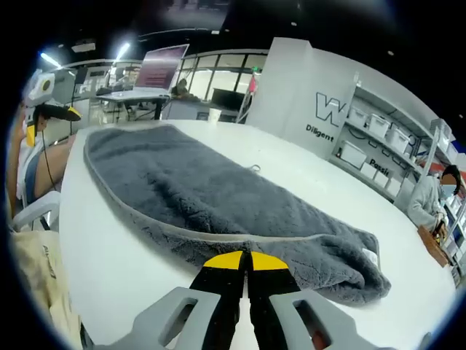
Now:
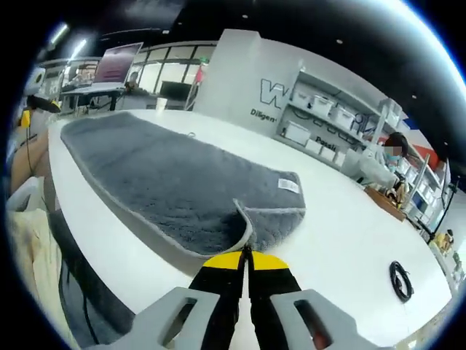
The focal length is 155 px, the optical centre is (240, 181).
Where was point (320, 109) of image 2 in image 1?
[377, 130]
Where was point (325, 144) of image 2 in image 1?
[379, 168]
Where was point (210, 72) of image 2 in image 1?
[262, 82]
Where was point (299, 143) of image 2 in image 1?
[354, 165]
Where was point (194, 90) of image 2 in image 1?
[247, 100]
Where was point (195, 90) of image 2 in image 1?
[249, 100]
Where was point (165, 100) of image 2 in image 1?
[218, 112]
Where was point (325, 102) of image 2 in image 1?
[383, 122]
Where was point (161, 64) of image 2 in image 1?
[211, 71]
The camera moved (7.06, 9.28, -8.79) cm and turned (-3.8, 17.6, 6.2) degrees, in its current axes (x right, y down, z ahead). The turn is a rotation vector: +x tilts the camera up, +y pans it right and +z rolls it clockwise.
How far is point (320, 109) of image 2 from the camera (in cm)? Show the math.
Same point in image 1: (377, 130)
Lens distortion: too large to triangulate
Estimated depth ≈ 175.0 cm
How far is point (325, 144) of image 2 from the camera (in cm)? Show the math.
Same point in image 1: (379, 168)
Lens distortion: too large to triangulate
Estimated depth ≈ 239.5 cm
